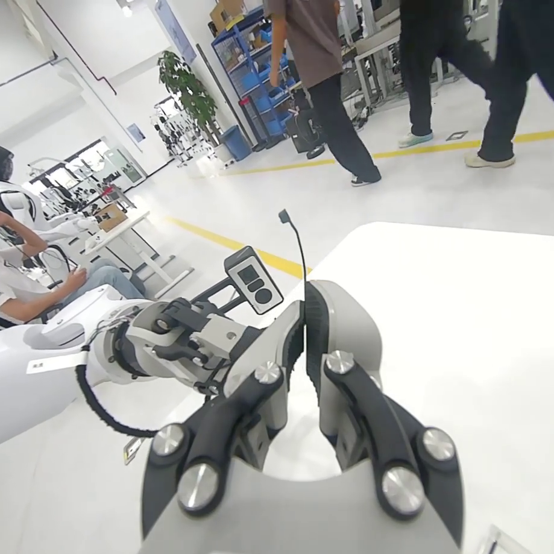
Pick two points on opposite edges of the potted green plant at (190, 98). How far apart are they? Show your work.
True size ≈ 50.5 cm
Edges: (181, 106), (204, 87)
Apparent size = sqrt((204 - 181)^2 + (106 - 87)^2) = 30 px
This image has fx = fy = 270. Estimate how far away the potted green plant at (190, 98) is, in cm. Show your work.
Depth = focal length * true size / apparent size = 270 * 50.5 / 30 = 454.5 cm
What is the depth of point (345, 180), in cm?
252.2
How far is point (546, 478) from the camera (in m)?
0.205
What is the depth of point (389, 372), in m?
0.319
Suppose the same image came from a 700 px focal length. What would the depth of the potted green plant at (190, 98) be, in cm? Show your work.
Depth = focal length * true size / apparent size = 700 * 50.5 / 30 = 1178.3 cm
